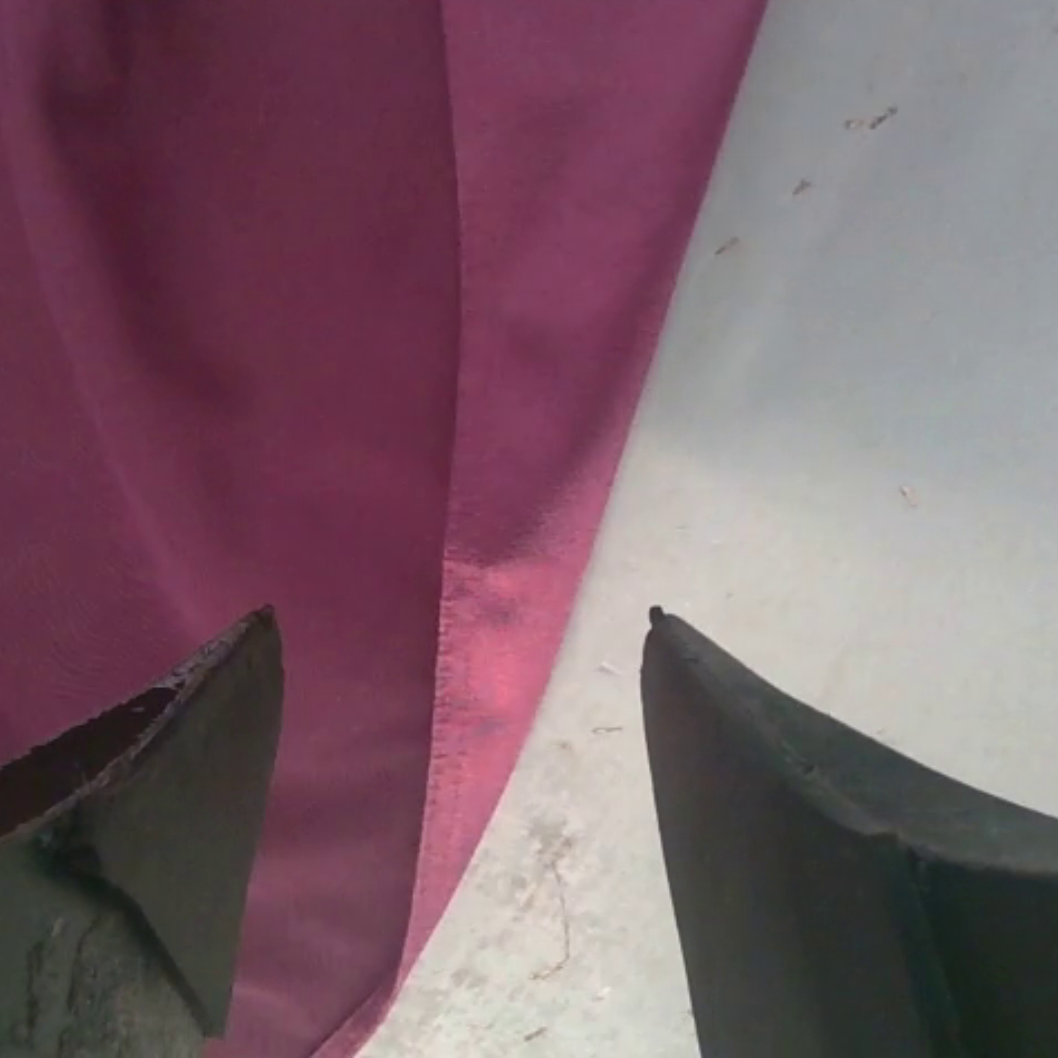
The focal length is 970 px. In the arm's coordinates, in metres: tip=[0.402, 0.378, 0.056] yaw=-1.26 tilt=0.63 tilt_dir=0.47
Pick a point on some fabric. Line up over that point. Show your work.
Fabric: pixel (90, 311)
Where the gripper would land: (481, 563)
Offset right in the picture ≈ -0.071 m
Offset up in the picture ≈ 0.047 m
Picture right, in the arm's axes = (cos(yaw), sin(yaw)) = (cos(-1.26), sin(-1.26)) = (0.306, -0.952)
Picture up, in the arm's axes = (-sin(yaw), cos(yaw)) = (0.952, 0.306)
Move = offset right · picture right + offset up · picture up = -0.071 · (0.306, -0.952) + 0.047 · (0.952, 0.306) = (0.023, 0.082) m
New position = tip + move = (0.402, 0.378) + (0.023, 0.082) = (0.425, 0.460) m
Length of the move = √(0.023² + 0.082²) = 0.085 m
Already lined up (within 0.02 m)? 0.085 ≥ 0.02, so no
